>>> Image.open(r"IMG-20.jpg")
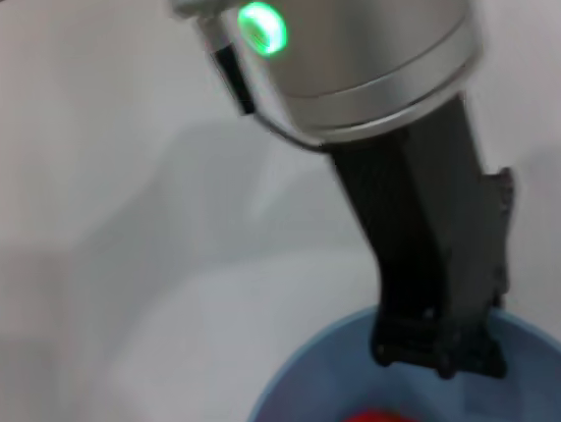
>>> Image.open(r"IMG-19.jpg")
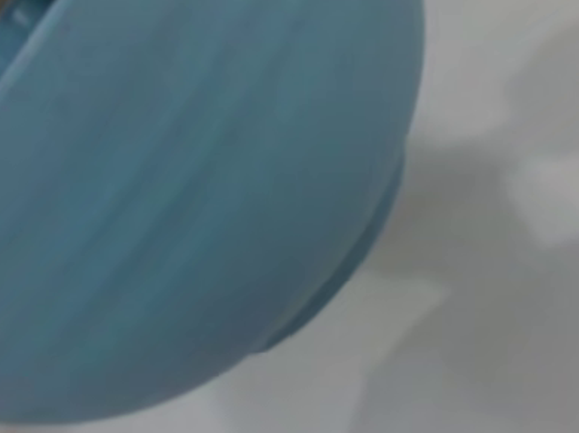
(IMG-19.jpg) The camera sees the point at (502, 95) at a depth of 38cm.
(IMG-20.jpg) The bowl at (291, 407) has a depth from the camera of 31cm.
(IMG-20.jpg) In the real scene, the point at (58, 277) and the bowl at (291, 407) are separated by 20cm, point to point.
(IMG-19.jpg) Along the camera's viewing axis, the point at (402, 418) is 28cm out.
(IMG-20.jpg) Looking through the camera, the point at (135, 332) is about 39cm away.
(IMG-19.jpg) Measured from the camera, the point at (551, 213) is 31cm away.
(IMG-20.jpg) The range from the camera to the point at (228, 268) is 39cm.
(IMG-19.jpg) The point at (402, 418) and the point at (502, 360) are 4cm apart.
